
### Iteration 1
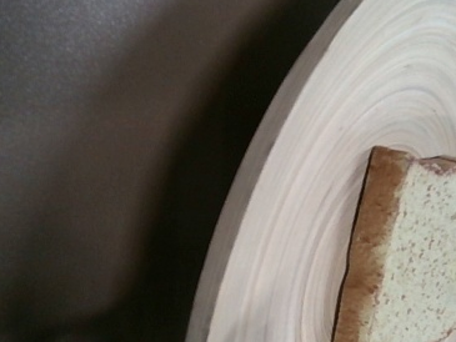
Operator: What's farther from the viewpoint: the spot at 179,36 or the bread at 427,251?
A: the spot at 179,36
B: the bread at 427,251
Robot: B
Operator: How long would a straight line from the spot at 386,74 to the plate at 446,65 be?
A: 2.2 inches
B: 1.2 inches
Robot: A

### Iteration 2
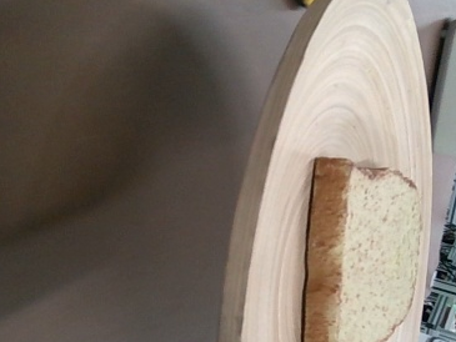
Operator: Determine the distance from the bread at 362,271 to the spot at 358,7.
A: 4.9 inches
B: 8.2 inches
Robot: A
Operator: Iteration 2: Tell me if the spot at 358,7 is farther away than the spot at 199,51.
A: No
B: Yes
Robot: A
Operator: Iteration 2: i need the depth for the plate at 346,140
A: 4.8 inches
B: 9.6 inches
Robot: B
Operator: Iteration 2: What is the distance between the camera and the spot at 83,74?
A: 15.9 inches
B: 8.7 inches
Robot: B
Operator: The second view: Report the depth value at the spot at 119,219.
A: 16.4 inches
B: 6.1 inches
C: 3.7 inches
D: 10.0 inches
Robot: D
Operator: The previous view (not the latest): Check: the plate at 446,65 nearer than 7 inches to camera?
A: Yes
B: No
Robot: B
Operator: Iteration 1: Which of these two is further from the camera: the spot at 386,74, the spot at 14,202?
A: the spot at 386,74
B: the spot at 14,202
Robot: A
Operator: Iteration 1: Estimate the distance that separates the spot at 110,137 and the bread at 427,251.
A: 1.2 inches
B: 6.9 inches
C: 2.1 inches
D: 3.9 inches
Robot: B
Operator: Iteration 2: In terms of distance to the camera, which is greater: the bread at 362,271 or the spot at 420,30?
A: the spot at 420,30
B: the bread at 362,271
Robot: A
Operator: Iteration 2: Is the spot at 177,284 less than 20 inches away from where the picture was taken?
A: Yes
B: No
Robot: A
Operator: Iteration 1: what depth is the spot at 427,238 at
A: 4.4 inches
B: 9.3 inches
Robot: B
